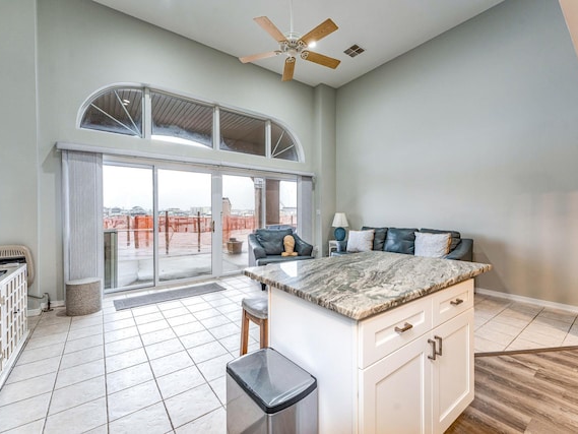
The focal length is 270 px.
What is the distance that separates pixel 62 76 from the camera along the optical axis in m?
3.56

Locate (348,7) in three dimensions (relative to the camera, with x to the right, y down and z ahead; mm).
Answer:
(845, -2942, 3748)

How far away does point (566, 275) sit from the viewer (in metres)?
3.18

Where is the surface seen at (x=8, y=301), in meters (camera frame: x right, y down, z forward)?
(-2.26, 0.68, 2.20)

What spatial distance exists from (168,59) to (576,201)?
5.96 meters

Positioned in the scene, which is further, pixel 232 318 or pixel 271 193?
pixel 271 193

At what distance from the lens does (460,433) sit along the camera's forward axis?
1481 millimetres

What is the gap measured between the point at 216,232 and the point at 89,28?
3425 mm

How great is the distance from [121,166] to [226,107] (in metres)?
2.09

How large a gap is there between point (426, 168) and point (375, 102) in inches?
71.5

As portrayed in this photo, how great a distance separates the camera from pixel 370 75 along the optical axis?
5468 millimetres

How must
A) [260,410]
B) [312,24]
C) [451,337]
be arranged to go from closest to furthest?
[260,410] < [451,337] < [312,24]

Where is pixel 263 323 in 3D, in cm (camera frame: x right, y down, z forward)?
(-18, 75, 188)

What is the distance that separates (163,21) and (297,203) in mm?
3943

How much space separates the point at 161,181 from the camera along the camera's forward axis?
14.4 feet

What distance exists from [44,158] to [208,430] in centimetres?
380

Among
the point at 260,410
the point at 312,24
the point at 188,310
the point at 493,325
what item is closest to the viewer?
the point at 260,410

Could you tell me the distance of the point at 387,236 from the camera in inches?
187

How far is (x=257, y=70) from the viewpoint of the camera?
5310mm

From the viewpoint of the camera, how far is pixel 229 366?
1.23 metres

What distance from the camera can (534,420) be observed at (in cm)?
157

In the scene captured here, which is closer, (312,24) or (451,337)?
(451,337)

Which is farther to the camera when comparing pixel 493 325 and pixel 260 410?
pixel 493 325
